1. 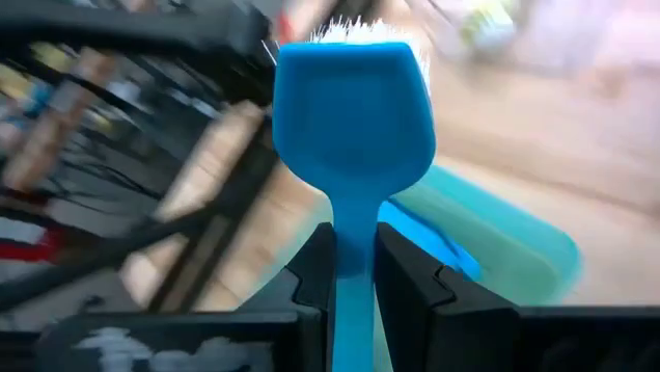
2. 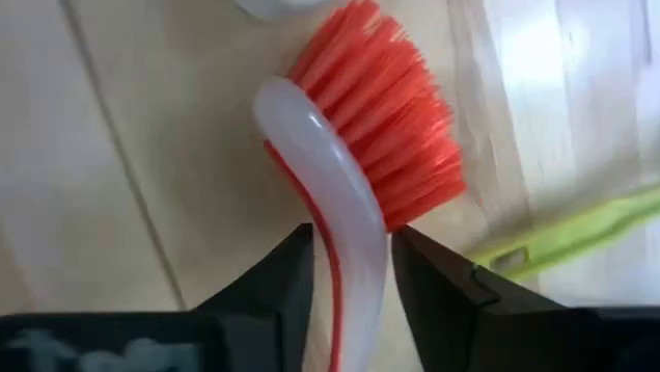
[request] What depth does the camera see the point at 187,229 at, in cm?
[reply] Estimated at 10.5 cm.
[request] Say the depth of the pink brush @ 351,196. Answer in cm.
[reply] The depth is 9.0 cm.
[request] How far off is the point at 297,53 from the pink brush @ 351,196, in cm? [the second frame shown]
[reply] Estimated: 5.1 cm.
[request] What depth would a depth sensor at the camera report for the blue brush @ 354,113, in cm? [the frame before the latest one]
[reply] 8.9 cm.
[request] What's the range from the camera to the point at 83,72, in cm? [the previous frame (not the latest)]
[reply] 109.1 cm or so.
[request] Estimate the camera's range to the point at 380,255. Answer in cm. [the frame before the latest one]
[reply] The point at 380,255 sits about 9.0 cm away.
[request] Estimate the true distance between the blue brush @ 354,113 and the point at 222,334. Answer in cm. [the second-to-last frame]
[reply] About 6.7 cm apart.
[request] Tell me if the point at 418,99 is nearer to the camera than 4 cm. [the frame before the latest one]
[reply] no
